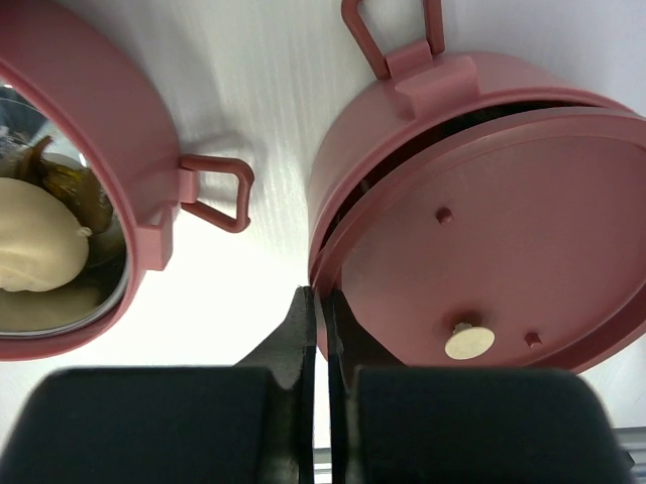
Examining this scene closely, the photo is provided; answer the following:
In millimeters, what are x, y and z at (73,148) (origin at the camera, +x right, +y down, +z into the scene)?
(-122, -47, 188)

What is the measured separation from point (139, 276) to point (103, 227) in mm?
60

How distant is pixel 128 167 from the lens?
0.452 feet

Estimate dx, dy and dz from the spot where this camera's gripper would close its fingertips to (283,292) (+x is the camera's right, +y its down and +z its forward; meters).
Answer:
(-0.026, 0.010, 0.097)

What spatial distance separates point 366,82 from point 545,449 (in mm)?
171

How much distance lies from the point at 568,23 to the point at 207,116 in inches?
6.36

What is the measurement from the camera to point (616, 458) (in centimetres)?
3.0

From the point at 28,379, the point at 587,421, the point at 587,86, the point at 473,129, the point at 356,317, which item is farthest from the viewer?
the point at 28,379

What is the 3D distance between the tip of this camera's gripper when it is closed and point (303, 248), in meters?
0.080

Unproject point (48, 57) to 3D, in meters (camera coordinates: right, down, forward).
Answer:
(-0.089, -0.060, 0.124)

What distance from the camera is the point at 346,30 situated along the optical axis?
163 mm

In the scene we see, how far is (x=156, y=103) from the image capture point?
0.171 metres

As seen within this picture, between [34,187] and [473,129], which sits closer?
[473,129]

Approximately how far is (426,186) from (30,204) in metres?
0.165

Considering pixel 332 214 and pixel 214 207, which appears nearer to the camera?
pixel 332 214

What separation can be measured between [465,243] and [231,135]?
11.7 centimetres

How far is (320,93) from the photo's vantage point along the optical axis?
0.177 meters

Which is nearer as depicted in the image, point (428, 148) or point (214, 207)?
point (428, 148)

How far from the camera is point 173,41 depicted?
0.163 metres

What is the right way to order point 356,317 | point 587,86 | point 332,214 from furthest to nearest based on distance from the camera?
point 587,86 > point 356,317 > point 332,214

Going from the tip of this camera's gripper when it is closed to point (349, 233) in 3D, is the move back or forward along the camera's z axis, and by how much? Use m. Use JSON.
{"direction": "back", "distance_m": 0.028}

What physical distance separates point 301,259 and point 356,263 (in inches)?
3.69

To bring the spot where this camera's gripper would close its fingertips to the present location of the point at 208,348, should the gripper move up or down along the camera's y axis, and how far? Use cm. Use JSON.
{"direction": "down", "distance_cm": 5.1}

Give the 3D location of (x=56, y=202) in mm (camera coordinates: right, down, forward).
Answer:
(-123, -20, 177)

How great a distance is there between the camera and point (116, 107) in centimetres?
14.1

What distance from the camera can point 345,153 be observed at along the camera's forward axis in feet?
0.475

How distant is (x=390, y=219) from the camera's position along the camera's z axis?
13.0 centimetres
